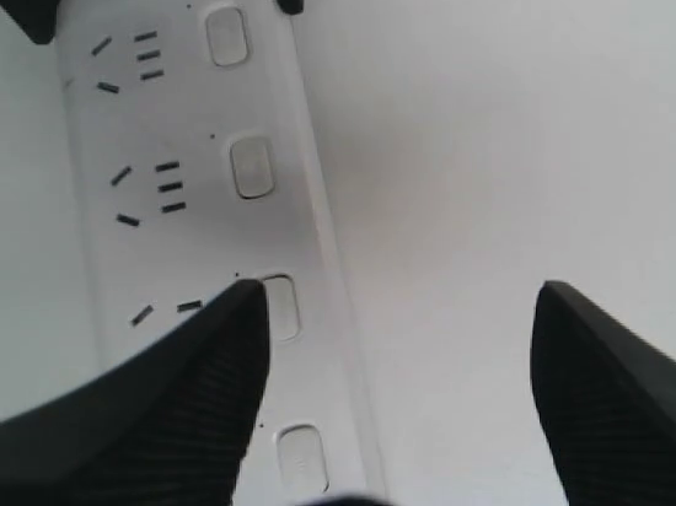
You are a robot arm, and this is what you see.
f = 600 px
1. is the power strip within 5.8 cm of the gripper fingertips, measured straight-line? Reply YES or NO.
NO
2. On which side of the switch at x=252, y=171 does the gripper appear in the picture, right or left?
right
3. With a forward move of 13 cm, do the fingertips end up beyond where they'd be level with the switch? Reply YES or NO.
YES
